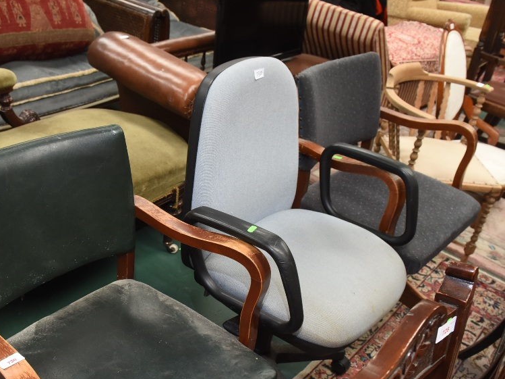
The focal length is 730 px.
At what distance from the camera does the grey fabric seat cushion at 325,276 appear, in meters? About 1.599 m from the camera.
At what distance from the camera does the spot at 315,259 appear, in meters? About 1.649 m from the camera.
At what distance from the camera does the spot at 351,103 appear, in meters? About 2.040 m from the camera.
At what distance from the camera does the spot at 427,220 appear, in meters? About 1.883 m from the camera.
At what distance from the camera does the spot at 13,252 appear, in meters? About 1.406 m from the camera.
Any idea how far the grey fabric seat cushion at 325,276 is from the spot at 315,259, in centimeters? Looks like 6.4 cm.
